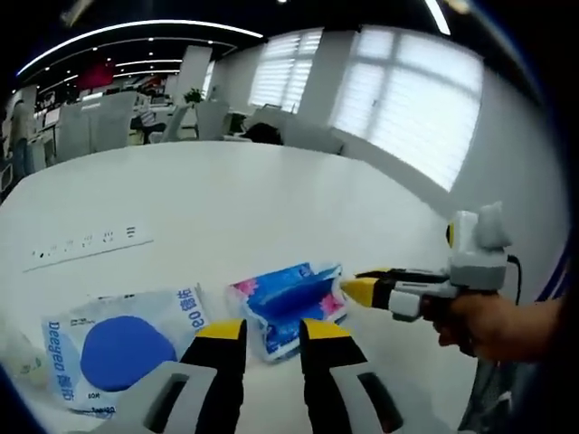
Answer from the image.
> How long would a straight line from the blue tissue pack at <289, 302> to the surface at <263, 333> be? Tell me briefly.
Estimated: 0.043 m.
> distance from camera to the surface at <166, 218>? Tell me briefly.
It's about 0.292 m away.
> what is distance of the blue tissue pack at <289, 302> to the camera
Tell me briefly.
Looks like 0.194 m.
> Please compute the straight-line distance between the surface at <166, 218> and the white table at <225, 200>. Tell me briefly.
0.129 m
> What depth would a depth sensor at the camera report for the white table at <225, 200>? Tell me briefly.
Estimated at 0.379 m.
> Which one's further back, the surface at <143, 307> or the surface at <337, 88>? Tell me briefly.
The more distant is the surface at <337, 88>.
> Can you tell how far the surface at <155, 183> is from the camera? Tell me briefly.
I'd say 0.370 m.
